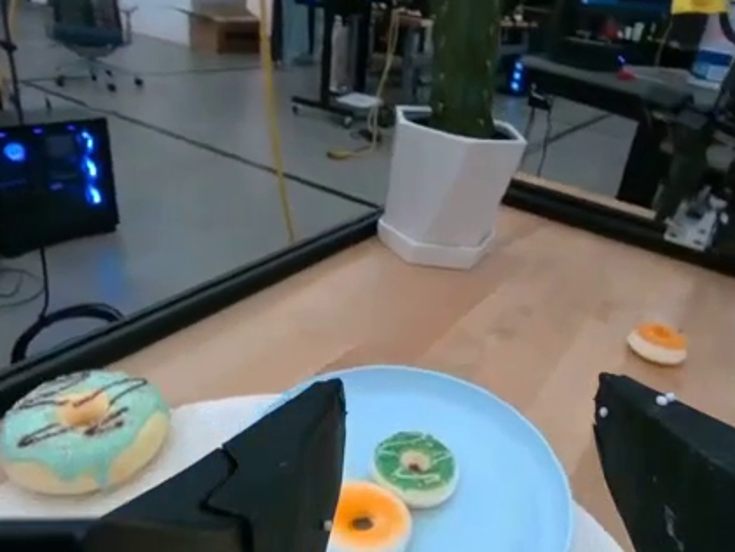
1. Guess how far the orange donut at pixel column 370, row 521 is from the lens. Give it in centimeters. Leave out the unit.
28.6
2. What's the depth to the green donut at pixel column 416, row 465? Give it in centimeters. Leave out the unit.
32.0
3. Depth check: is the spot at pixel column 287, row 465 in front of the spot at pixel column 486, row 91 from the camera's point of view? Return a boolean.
true
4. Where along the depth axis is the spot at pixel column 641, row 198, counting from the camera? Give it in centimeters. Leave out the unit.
105.5
